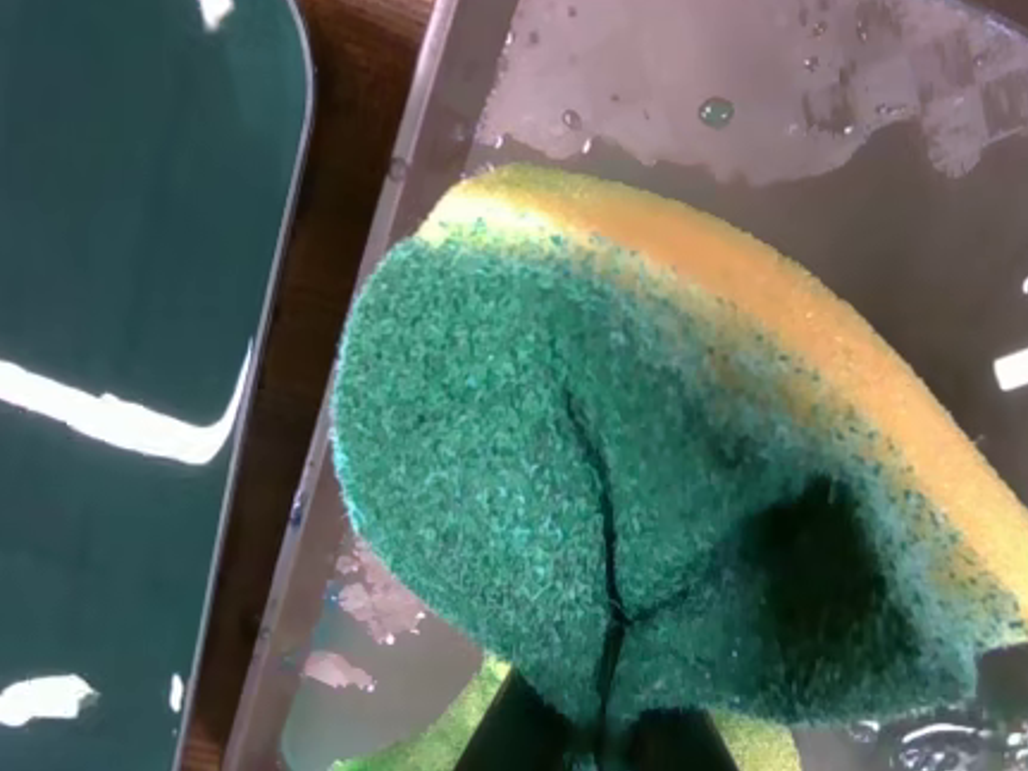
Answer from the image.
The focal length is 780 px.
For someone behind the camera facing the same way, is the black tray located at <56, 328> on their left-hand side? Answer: yes
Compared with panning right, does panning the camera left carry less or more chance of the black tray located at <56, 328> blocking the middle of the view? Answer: more
